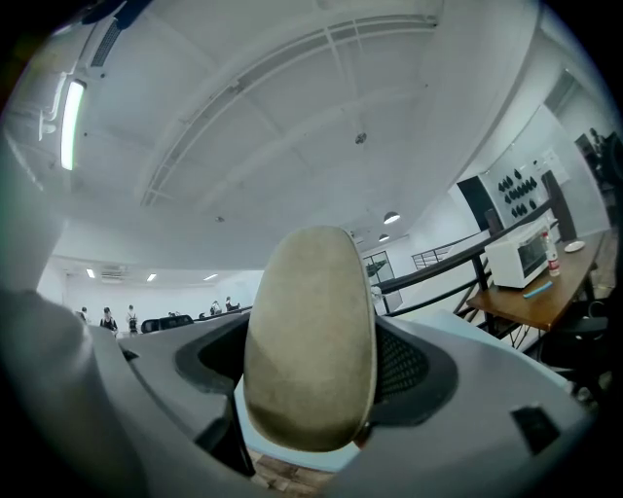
Estimate the camera's range to the spot at <366, 192>. (Unit: m) Tell me briefly.
The depth is 3.89 metres.

Estimate the camera's range to the spot at <251, 179>. (Unit: m) Tell me briefly.
The depth is 2.78 metres.

Estimate the camera's range to the spot at <416, 160>. (Unit: m) Tell me briefly.
The depth is 2.72 metres.

Estimate the camera's range to the spot at <337, 118>. (Unit: m) Tell me briefly.
The depth is 1.99 metres.

Estimate the camera's range to the spot at <374, 214>. (Unit: m) Tell me briefly.
The depth is 5.02 metres.

Estimate the camera's range to the spot at <181, 178>. (Unit: m) Tell me briefly.
The depth is 2.11 metres.

